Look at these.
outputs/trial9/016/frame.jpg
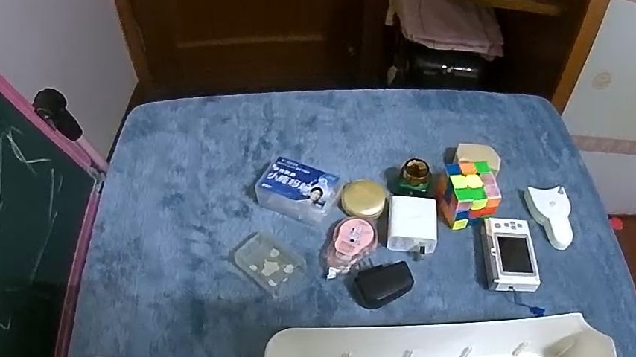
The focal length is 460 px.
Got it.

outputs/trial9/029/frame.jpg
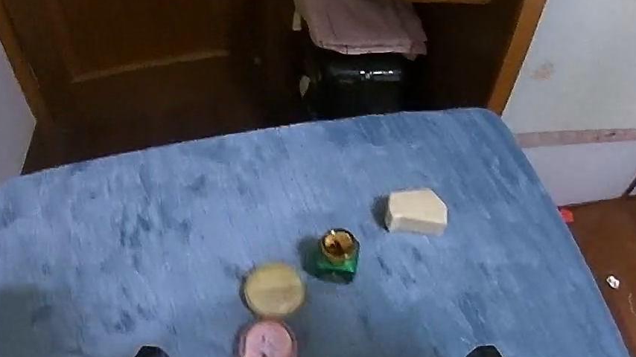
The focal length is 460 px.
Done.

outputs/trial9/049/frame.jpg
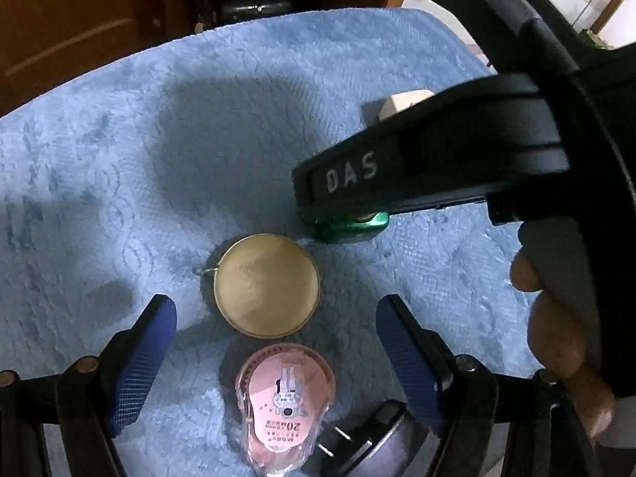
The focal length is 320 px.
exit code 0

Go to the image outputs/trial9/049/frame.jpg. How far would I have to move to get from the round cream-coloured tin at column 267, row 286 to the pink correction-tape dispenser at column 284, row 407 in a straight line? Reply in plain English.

Between the round cream-coloured tin at column 267, row 286 and the pink correction-tape dispenser at column 284, row 407, the distance is 6.0 cm.

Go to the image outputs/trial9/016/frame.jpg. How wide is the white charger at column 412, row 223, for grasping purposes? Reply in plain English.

For the white charger at column 412, row 223, the width is 5.5 cm.

